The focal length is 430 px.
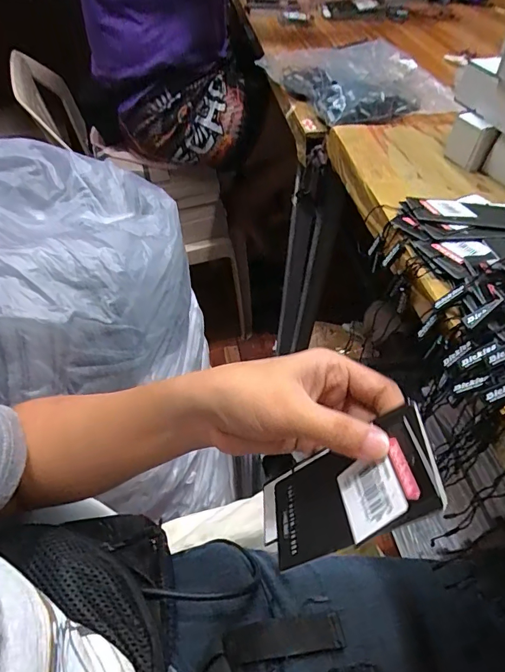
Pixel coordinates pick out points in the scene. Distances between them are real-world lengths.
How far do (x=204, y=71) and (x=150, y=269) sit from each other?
61.5cm

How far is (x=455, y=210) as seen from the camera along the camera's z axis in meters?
0.38

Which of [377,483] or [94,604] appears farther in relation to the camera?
[94,604]

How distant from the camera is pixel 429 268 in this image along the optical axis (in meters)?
0.34

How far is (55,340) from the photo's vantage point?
0.37 metres

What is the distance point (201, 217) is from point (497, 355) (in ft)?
3.14

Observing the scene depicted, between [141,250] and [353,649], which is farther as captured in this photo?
[141,250]

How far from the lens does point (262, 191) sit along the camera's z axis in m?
1.07

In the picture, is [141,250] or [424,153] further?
[424,153]

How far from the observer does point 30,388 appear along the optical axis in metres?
0.37

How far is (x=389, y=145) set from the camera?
49.0 cm

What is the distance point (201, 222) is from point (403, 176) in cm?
75.7

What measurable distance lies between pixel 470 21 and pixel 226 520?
1.12 m

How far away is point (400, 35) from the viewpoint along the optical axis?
93.3 centimetres

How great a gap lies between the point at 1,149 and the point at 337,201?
41.8 cm

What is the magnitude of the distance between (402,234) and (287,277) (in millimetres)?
334

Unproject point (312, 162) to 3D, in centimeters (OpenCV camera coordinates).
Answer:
(7.7, -22.3, 55.7)

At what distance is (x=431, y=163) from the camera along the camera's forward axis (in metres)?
0.47

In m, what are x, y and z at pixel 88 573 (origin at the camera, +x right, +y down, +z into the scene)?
(-0.110, 0.159, 0.290)

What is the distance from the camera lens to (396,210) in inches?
15.75

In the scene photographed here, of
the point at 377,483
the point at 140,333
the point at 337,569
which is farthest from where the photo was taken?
the point at 140,333

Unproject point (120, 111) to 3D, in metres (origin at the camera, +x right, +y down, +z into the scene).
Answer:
(-0.272, -0.463, 0.895)

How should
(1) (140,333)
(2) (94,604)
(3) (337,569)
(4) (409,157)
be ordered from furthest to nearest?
(4) (409,157) > (1) (140,333) > (3) (337,569) > (2) (94,604)
